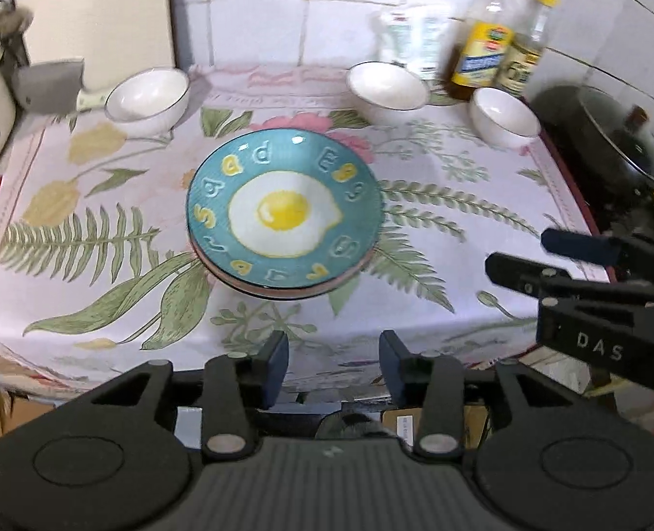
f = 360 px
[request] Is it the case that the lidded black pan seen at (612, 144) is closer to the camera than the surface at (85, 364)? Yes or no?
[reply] No
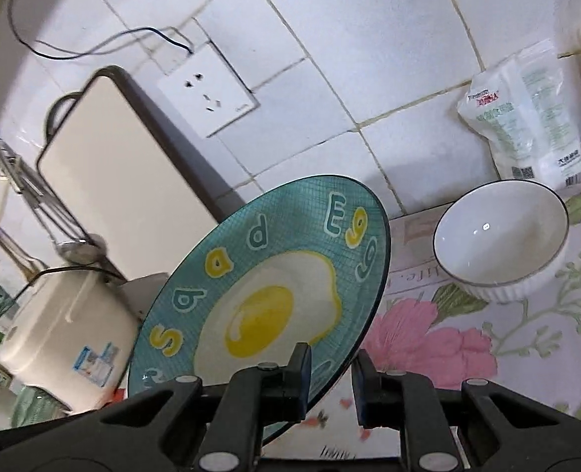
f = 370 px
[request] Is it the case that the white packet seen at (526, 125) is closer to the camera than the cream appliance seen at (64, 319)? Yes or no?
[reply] Yes
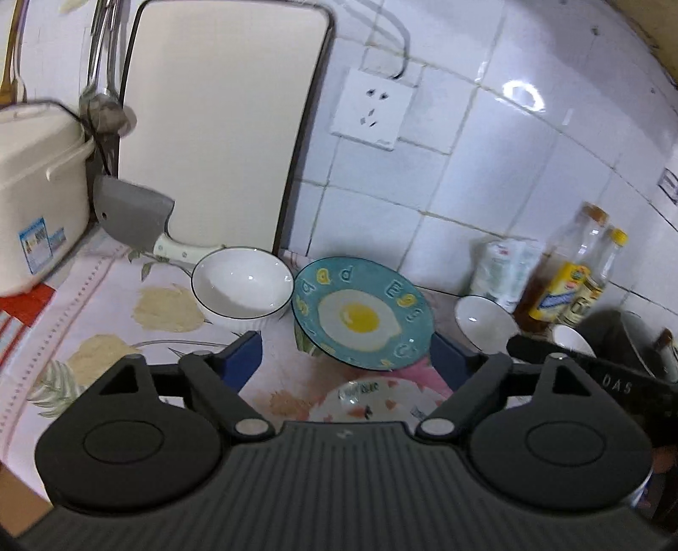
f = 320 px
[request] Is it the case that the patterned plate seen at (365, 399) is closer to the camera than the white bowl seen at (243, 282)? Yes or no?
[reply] Yes
